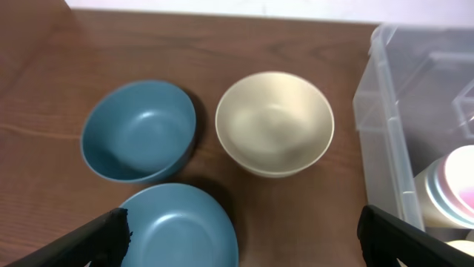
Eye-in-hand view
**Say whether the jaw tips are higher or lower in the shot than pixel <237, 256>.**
higher

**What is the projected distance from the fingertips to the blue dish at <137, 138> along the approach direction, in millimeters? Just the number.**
297

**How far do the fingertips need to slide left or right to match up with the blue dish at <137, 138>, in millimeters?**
175 to the left

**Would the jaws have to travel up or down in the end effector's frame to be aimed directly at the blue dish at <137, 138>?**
down

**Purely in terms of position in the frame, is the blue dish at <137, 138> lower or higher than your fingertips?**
higher

